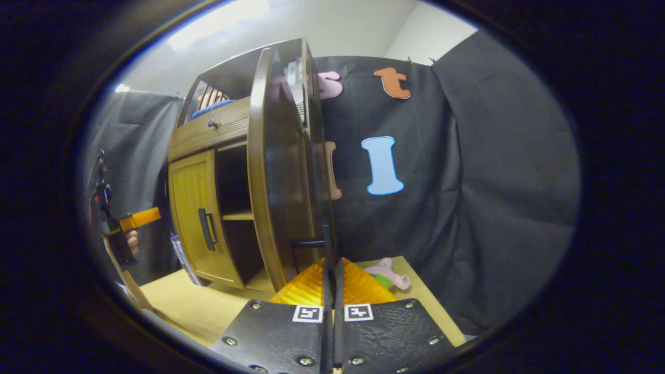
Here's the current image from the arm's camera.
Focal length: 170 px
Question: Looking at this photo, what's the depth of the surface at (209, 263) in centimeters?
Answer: 39.1 cm.

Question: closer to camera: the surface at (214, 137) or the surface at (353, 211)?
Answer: The surface at (214, 137).

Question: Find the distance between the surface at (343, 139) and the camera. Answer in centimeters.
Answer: 73.7 cm.

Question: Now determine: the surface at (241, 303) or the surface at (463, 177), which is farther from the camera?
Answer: The surface at (463, 177).

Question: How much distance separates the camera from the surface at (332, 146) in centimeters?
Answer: 71.7 cm.

